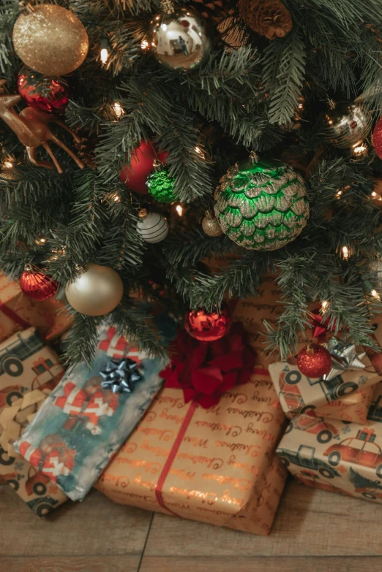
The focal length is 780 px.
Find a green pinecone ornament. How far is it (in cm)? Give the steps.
Position in the image: (261, 204)
Opposite edges: (218, 186), (306, 223)
Size in pixels = √((306 − 218)² + (223 − 186)²) = 95 px
Actual size ≈ 12.7 cm
Depth = focal length × actual size ÷ size in pixels = 780 × 12.7 ÷ 95 = 104.3 cm
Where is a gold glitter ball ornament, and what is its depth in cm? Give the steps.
Position in the image: (50, 39)
Opposite edges: (15, 22), (84, 58)
Size in pixels = √((84 − 15)² + (58 − 22)²) = 78 px
Actual size ≈ 9.2 cm
Depth = focal length × actual size ÷ size in pixels = 780 × 9.2 ÷ 78 = 92.0 cm
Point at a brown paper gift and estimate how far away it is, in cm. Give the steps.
Position in the image: (206, 459)
Opposite edges: (97, 482), (276, 444)
Size in pixels = √((276 − 97)² + (482 − 444)²) = 183 px
Actual size ≈ 30.3 cm
Depth = focal length × actual size ÷ size in pixels = 780 × 30.3 ÷ 183 = 129.1 cm
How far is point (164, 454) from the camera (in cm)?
131.3
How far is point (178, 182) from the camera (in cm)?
102.5
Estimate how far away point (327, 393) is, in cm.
123.0
